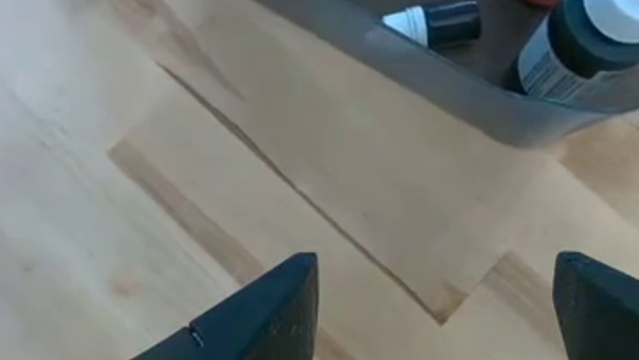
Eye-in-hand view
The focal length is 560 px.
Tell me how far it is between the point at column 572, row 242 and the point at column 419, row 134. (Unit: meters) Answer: 0.082 meters
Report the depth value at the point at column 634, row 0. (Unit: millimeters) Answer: 148 millimeters
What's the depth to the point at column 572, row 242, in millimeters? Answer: 234 millimeters
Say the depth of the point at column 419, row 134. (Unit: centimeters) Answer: 24.9 centimeters
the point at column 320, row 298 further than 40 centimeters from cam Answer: no
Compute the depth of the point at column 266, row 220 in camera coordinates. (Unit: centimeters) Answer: 24.9 centimeters
